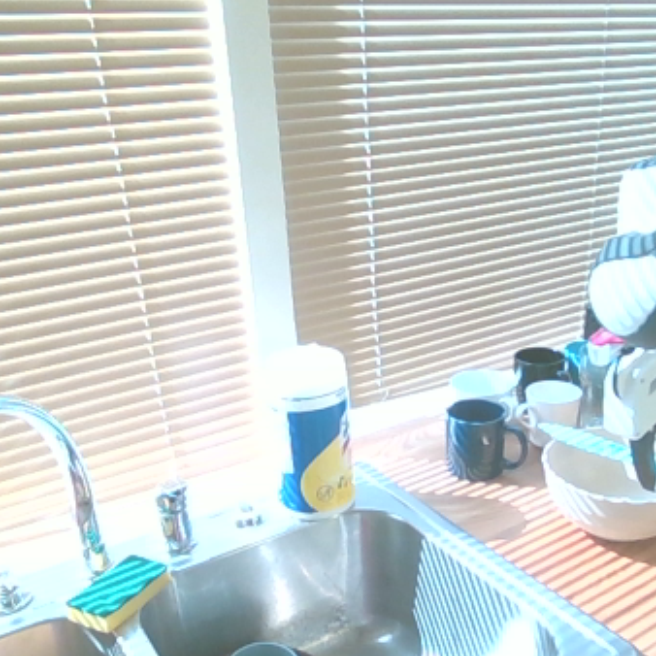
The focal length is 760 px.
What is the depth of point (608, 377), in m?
0.740
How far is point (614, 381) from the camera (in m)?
0.725
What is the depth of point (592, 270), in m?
0.637
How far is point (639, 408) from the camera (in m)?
0.739
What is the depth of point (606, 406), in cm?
75.0
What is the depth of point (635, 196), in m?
0.687
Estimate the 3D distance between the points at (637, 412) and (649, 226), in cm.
17.7
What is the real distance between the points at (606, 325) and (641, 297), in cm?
4.8
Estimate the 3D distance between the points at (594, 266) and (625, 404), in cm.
16.4
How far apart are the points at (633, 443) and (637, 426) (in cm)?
6.1
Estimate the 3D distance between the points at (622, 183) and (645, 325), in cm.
17.8
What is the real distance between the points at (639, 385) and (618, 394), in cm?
2.1
